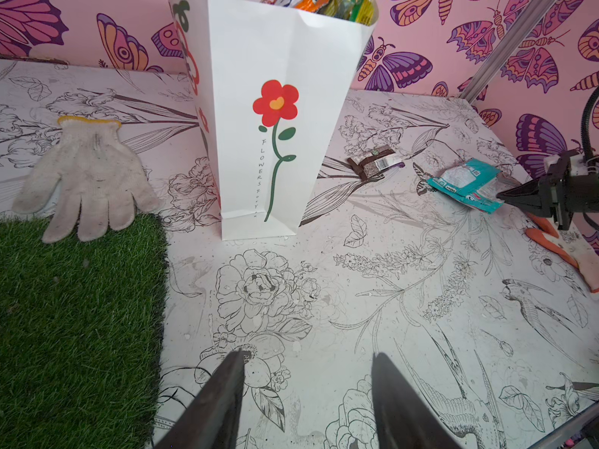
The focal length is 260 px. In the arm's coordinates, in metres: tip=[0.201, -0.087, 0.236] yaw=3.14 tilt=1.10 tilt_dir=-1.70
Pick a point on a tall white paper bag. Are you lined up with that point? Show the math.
Tall white paper bag: at (272, 59)
Going straight down, the gripper lands at: (251, 399)
Gap right in the picture ≈ -0.026 m (measured in the arm's xy plane; from this camera angle, the point appears right of the landing spot)
Gap up in the picture ≈ 0.187 m
Picture right, in the arm's axes = (cos(yaw), sin(yaw)) = (cos(3.14), sin(3.14)) = (-1.000, 0.002)
Picture up, in the arm's axes = (-sin(yaw), cos(yaw)) = (-0.002, -1.000)
Move = gap right · picture right + gap up · picture up = -0.026 · (-1.000, 0.002) + 0.187 · (-0.002, -1.000) = (0.026, -0.187) m
New position = tip + move = (0.201, -0.087) + (0.026, -0.187) = (0.227, -0.274) m
Length of the move = √(0.026² + (-0.187)²) = 0.189 m
Lined up (within 0.02 m)? 0.189 ≥ 0.02, so no
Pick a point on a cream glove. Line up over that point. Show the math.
Cream glove: at (97, 167)
Going straight down, the gripper lands at: (251, 399)
Gap right in the picture ≈ -0.245 m
Gap up in the picture ≈ 0.258 m
Picture right, in the arm's axes = (cos(yaw), sin(yaw)) = (cos(3.14), sin(3.14)) = (-1.000, 0.002)
Picture up, in the arm's axes = (-sin(yaw), cos(yaw)) = (-0.002, -1.000)
Move = gap right · picture right + gap up · picture up = -0.245 · (-1.000, 0.002) + 0.258 · (-0.002, -1.000) = (0.244, -0.258) m
New position = tip + move = (0.201, -0.087) + (0.244, -0.258) = (0.445, -0.345) m
Length of the move = √(0.244² + (-0.258)²) = 0.355 m
Already lined up (within 0.02 m)? 0.355 ≥ 0.02, so no
